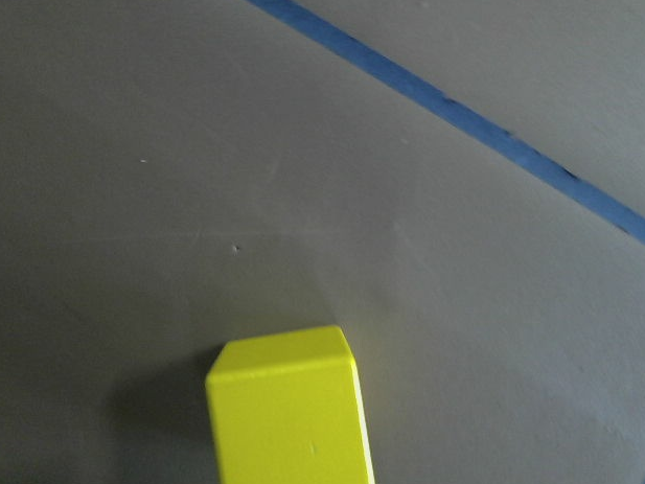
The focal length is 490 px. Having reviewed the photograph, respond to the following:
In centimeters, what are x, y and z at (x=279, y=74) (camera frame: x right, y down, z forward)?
(-1.8, -7.1, 20.6)

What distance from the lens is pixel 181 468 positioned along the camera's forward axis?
207 millimetres

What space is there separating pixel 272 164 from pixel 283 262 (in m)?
0.042

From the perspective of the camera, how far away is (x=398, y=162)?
0.686 feet

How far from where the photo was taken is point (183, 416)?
207mm

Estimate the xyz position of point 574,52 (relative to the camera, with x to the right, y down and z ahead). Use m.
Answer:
(0.110, -0.083, 0.211)

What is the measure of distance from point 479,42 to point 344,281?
11.9 centimetres

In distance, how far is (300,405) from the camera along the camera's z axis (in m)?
0.158

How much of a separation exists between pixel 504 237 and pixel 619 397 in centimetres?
9.0

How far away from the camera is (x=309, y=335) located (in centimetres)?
19.7

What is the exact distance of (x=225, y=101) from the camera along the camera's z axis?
205 millimetres

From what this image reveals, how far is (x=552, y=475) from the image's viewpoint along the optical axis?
0.216m

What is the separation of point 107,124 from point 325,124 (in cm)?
9.2

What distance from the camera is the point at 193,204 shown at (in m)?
0.205

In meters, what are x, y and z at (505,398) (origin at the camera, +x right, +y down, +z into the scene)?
(0.081, 0.069, 0.214)

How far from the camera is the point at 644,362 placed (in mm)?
217

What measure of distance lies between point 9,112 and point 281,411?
166 mm

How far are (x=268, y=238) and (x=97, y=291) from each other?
0.245 feet
